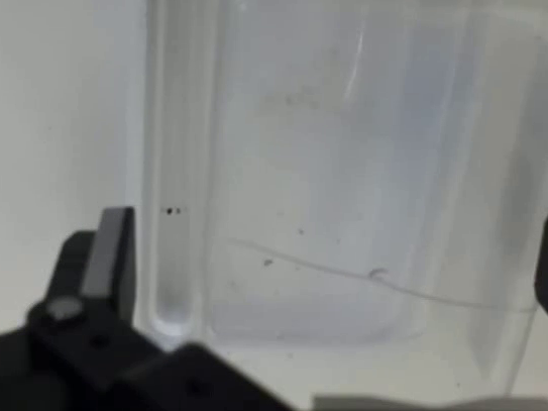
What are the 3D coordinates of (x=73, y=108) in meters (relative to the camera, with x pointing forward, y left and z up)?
(0.232, 0.065, 0.031)

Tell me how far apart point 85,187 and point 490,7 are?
0.140 metres

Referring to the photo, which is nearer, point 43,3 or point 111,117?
point 43,3

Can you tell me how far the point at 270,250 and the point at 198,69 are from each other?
2.79 inches

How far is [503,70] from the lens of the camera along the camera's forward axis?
23.2 cm

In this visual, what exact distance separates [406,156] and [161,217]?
8.3 centimetres

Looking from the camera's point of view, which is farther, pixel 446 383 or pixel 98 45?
pixel 446 383

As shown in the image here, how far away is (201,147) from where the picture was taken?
0.239m

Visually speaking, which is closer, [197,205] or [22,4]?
[22,4]

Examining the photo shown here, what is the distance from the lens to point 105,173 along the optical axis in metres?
0.244

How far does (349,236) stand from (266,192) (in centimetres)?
3.3

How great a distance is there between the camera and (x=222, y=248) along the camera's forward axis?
25.9 centimetres

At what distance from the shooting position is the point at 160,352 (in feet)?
0.343

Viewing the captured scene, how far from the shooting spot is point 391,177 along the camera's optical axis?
9.77 inches

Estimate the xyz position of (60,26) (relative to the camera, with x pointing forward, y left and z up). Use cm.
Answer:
(21.7, 6.5, 5.4)

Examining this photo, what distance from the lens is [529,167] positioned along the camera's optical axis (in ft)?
0.819

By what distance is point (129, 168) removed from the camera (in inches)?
9.52
